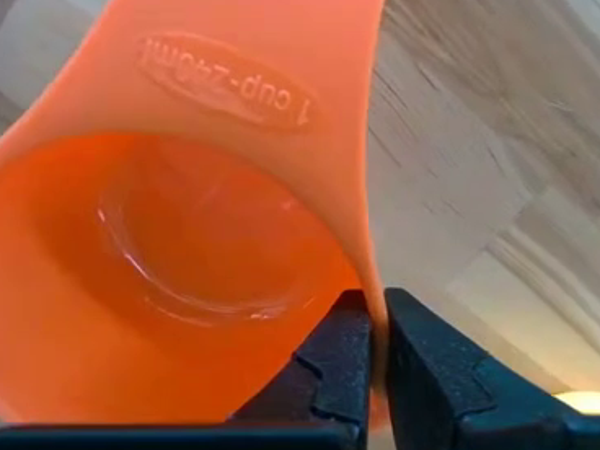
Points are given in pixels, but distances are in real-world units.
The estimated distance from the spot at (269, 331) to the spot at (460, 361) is 3 inches.
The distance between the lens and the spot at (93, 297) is 5 inches.
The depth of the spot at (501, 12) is 5 inches.
